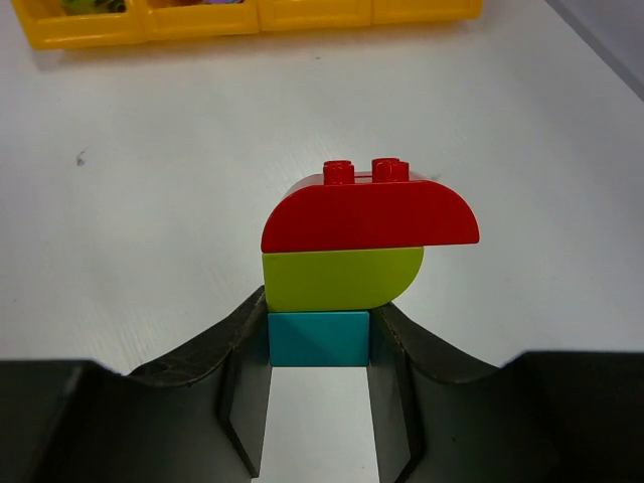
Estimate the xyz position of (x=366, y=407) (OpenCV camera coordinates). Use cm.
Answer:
(4.0, 13.8, 32.5)

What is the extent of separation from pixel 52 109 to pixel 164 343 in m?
0.28

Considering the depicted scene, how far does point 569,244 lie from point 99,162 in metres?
0.47

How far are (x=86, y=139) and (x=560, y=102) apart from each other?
504mm

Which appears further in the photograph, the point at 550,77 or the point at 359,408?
the point at 550,77

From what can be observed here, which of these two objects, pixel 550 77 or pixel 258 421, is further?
pixel 550 77

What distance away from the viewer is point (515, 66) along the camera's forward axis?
0.44 metres

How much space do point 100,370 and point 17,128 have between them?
48.8cm

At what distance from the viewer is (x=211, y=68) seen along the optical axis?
0.43 metres

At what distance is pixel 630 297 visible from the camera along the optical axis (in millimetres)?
356

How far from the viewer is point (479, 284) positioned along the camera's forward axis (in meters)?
0.36

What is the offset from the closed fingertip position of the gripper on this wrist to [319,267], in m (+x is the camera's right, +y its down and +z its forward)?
(0.000, -0.013, -0.032)

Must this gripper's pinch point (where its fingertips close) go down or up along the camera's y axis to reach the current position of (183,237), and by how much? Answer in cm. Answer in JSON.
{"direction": "up", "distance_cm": 2.3}

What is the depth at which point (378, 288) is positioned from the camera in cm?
11.8

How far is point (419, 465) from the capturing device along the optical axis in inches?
2.72

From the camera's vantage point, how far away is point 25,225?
0.38 metres

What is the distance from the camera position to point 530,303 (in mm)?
354

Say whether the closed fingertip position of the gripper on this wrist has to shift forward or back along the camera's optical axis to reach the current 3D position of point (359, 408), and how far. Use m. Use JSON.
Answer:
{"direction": "forward", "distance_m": 0.176}

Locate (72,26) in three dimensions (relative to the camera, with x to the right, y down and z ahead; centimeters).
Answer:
(-25.1, -21.8, 40.1)

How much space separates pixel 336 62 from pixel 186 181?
210 millimetres

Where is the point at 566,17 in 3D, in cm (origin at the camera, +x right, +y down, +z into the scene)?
(29.2, -26.2, 46.2)

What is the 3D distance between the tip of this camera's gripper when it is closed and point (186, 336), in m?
0.23

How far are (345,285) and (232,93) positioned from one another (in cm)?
36.4

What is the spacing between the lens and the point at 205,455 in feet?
0.22

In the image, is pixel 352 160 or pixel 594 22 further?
pixel 594 22

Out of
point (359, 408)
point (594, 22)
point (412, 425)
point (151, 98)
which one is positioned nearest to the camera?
point (412, 425)

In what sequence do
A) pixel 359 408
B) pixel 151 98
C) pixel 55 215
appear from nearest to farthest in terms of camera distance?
pixel 359 408 → pixel 55 215 → pixel 151 98
